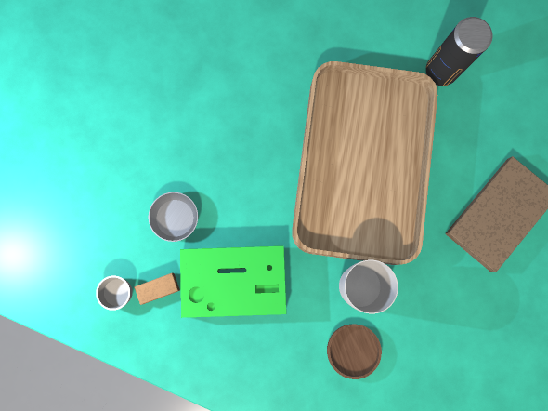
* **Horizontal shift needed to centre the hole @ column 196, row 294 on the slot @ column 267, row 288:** 10.4 centimeters
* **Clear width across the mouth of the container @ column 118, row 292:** 4.5 centimeters
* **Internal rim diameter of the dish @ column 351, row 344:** 7.4 centimeters
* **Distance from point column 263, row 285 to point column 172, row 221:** 17.4 centimeters
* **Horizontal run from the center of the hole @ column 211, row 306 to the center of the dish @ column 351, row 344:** 22.5 centimeters
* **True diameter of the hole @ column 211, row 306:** 1.2 centimeters
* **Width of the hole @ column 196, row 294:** 2.4 centimeters
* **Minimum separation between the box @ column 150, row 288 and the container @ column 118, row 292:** 0.6 centimeters
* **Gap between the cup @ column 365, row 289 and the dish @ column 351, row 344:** 2.4 centimeters
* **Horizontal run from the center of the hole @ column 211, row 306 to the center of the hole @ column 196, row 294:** 2.8 centimeters
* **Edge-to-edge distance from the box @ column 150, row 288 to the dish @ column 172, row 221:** 4.7 centimeters
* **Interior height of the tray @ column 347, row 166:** 3.0 centimeters
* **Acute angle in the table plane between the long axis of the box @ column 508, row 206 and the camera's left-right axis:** 49 degrees
